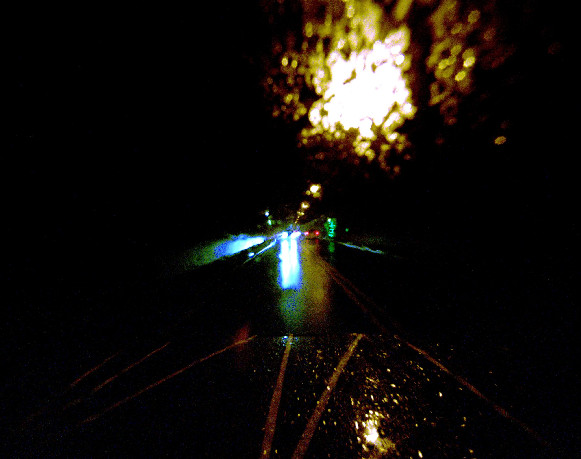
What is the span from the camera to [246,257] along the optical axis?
38.6ft

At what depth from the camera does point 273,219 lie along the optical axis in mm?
39673

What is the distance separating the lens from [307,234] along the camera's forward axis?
3251 cm

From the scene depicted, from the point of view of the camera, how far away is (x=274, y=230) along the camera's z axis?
42.6 metres

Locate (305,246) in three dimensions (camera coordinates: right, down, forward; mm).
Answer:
(1408, 1517, 20686)

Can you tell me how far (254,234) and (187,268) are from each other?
13628 millimetres

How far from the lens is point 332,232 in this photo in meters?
34.3

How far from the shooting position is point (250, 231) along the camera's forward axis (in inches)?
716

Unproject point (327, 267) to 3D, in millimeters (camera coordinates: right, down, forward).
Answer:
(1586, 1580, 9067)

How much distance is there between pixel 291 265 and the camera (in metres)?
9.62

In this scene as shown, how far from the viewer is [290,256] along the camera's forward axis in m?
13.2

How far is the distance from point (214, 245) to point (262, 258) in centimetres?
357

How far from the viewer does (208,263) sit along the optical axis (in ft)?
28.5

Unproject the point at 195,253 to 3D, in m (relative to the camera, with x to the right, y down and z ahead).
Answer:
(-3.69, 0.84, 7.81)
